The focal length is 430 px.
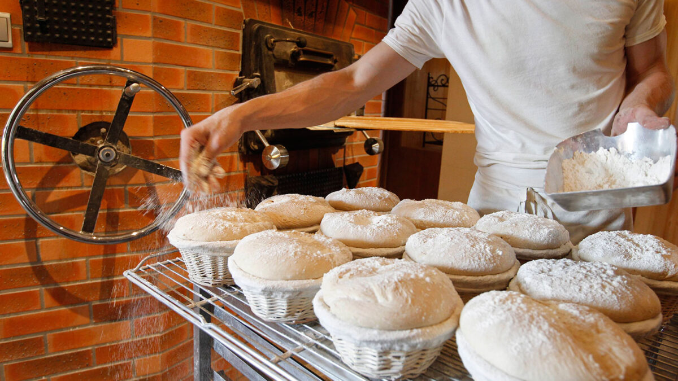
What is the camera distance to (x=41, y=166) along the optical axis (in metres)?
1.44

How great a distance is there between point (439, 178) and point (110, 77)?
2494 millimetres

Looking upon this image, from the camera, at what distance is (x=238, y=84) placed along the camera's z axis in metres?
1.92

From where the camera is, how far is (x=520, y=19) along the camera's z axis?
117 cm

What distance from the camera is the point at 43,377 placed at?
1.57 m

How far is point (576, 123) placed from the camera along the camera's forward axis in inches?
46.6

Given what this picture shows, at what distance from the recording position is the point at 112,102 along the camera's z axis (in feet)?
5.02

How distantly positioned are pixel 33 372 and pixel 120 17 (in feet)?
4.29

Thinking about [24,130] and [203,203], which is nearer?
[24,130]

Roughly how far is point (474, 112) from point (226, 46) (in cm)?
109

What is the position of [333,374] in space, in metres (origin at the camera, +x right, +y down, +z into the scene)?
(-0.01, 0.27, 0.63)

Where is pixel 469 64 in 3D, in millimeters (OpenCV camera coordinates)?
(387, -377, 1280)

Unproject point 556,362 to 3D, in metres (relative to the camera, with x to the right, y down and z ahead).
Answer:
(0.25, 0.20, 0.50)

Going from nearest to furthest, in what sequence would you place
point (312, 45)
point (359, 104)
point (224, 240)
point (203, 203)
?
point (224, 240) → point (359, 104) → point (203, 203) → point (312, 45)

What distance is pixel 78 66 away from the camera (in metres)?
1.37

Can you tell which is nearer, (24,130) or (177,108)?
(24,130)

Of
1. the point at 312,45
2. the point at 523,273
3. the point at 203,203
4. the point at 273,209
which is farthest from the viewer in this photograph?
the point at 312,45

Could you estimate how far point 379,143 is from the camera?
245 centimetres

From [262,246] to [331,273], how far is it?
0.16 metres

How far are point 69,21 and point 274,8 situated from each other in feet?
2.94

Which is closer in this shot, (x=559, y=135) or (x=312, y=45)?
(x=559, y=135)

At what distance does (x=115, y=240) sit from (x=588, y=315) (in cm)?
136

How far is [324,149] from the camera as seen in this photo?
2.47 metres
